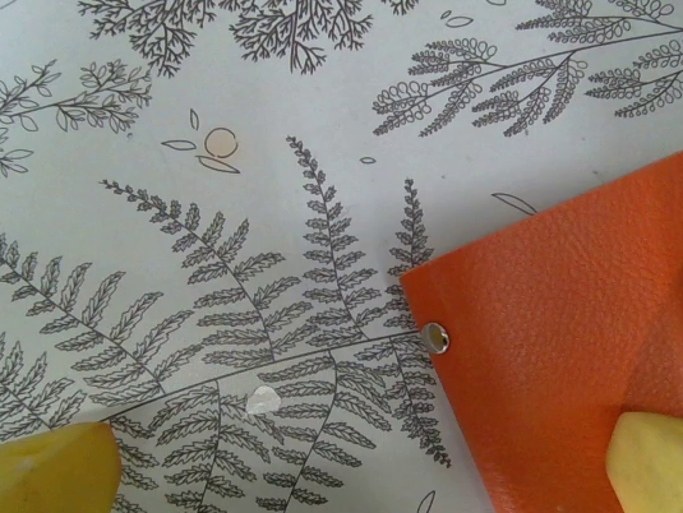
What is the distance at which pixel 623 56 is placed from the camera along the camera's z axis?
0.367 feet

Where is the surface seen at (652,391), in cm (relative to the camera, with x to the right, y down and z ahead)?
(5.9, 2.5, 9.1)

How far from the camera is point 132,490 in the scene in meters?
0.106

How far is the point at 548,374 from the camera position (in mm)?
94

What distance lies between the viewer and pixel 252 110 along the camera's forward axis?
115mm

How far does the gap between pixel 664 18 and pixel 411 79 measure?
6.1cm

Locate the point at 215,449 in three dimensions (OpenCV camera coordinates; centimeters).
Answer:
(-2.7, 4.1, 10.6)

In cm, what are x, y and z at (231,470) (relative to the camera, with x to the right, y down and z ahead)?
(-2.3, 4.5, 10.5)

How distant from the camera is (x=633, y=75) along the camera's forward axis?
0.111 meters

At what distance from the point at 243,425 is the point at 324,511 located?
2.5cm

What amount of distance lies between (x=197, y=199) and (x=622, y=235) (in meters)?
0.089

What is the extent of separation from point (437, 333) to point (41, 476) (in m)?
0.071

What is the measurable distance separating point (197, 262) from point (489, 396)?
0.223 feet

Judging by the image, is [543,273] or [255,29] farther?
[255,29]

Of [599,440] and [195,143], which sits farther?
[195,143]

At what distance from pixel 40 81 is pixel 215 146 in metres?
0.045

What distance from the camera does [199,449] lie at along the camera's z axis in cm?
10.6

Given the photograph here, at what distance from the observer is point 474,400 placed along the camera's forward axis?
0.097m

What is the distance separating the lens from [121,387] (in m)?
0.108

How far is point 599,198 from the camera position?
0.094 m
